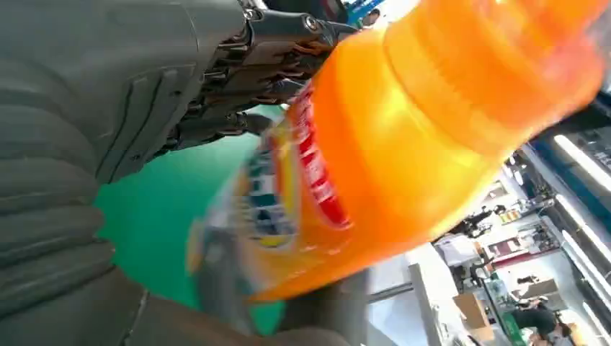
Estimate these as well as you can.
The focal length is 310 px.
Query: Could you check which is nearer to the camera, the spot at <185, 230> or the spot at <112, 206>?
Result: spot at <112, 206>
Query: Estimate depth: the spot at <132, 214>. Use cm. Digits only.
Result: 35.5
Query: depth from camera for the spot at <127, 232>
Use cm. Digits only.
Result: 33.9
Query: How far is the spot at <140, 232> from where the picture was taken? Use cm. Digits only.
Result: 35.1
